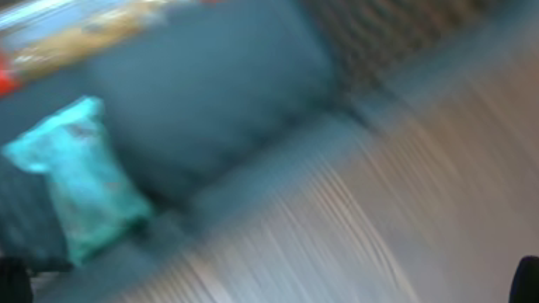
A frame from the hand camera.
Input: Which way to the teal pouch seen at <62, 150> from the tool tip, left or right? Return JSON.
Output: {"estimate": "left"}
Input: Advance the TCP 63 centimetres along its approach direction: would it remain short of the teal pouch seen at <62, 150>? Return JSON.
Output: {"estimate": false}
